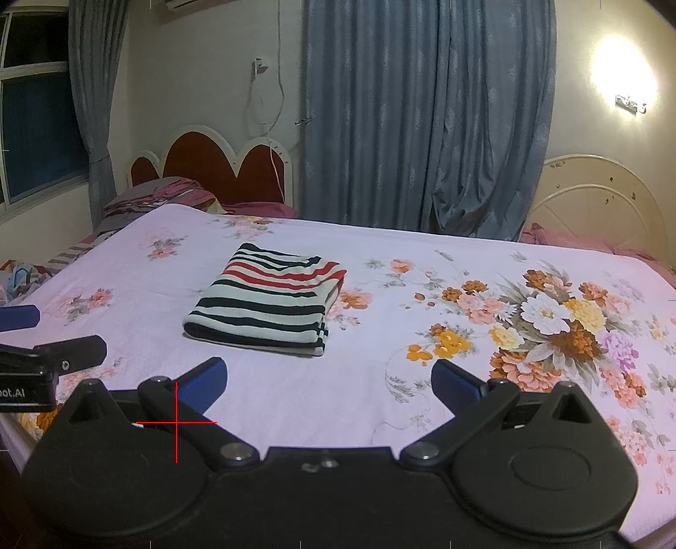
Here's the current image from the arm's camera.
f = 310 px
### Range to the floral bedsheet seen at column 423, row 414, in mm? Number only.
341

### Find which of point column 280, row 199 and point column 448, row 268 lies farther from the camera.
point column 280, row 199

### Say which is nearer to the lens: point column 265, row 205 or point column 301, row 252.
point column 301, row 252

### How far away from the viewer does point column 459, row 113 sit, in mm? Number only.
1443

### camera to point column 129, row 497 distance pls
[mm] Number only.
38

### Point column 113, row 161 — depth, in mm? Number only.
1804

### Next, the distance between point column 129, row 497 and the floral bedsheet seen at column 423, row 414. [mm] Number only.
355

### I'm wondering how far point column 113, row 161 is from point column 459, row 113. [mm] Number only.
2401

